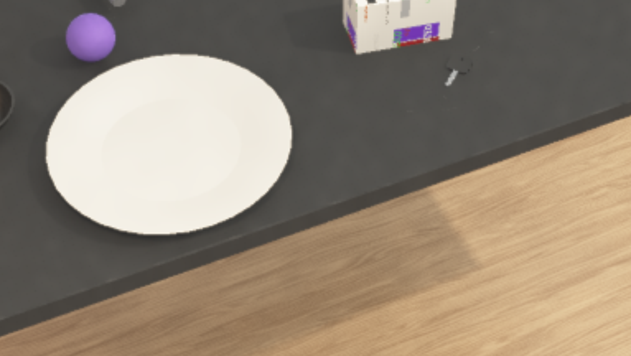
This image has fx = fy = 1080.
> Depth-wise, which is further back, pixel <231, 343> or the box at <399, 5>?
Pixel <231, 343>, I'd say.
> Looking at this photo, what's the depth of the plate at <168, 144> in cm? No need to be exact.
Approximately 119 centimetres.
> How far is the ball at <89, 37> from me, looking through this camera in cm? No need to be exact.
Its depth is about 124 centimetres.
